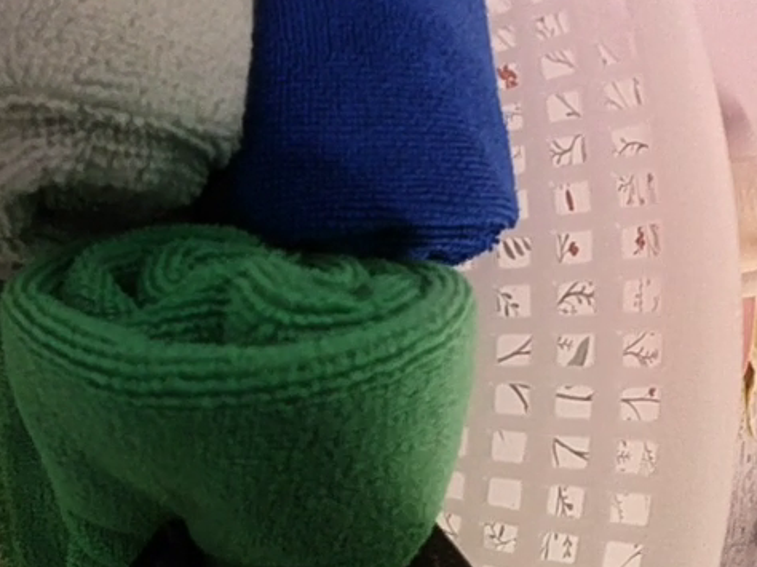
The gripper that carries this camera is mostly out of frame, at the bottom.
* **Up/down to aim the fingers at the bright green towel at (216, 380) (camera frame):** up
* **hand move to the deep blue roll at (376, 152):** 1.2 cm right, 6.7 cm up, 2.1 cm forward
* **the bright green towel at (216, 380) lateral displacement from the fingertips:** 0.9 cm left
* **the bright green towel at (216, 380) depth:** 5.7 cm
